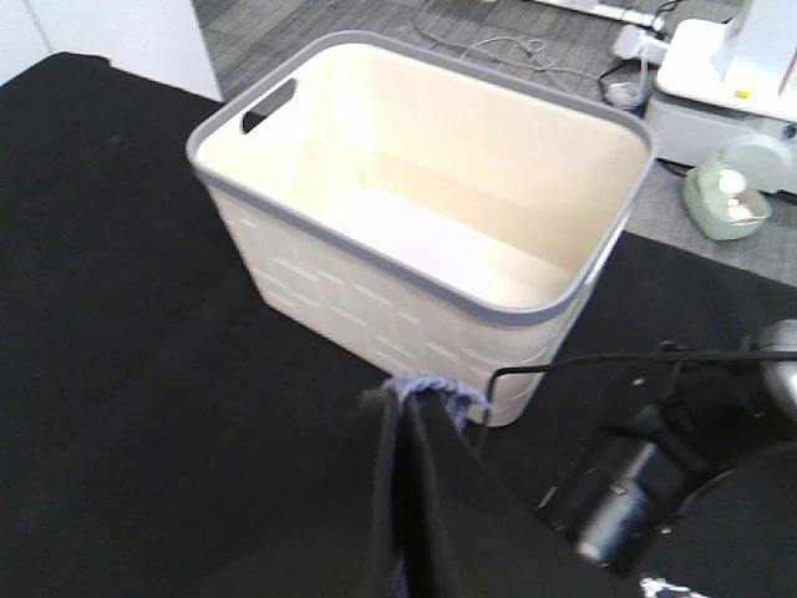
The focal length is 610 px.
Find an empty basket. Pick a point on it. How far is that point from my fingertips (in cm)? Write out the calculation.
Where the fingertips would meet: at (395, 433), depth ≈ 12.1 cm
Empty basket: at (411, 287), depth ≈ 45.9 cm
Ahead = object depth - fingertip depth = 45.9 - 12.1 = 33.8 cm
Right of the fingertips ≈ 1.2 cm
Down from the fingertips ≈ -2.0 cm
Straight-line distance = sqrt(ahead^2 + right^2 + down^2) = sqrt(33.8^2 + 1.2^2 + (-2.0)^2) = 33.9 cm
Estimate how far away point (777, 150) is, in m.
1.599
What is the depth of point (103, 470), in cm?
56.6
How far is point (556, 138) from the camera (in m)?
0.597
